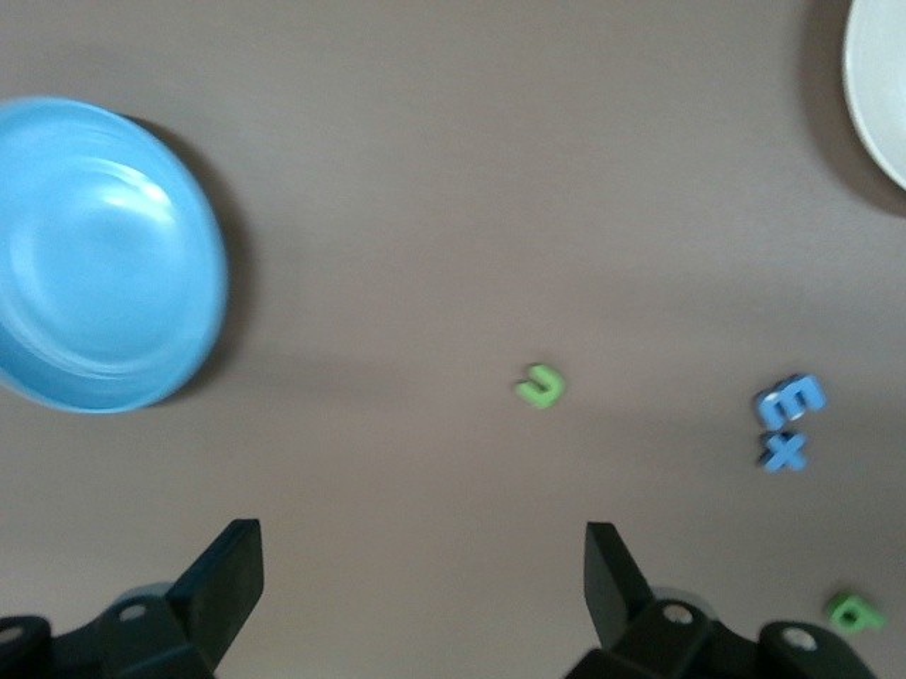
1. How far is the blue plate seen at x=98, y=256 laterally from where the fingertips are (centimeters)?
22.9 centimetres to the left
2. In the hand cam, gripper up or down to aim squarely at the blue plate seen at x=98, y=256?
Up
3. Depth reading at the blue plate seen at x=98, y=256 (centimeters)?
36.2 centimetres
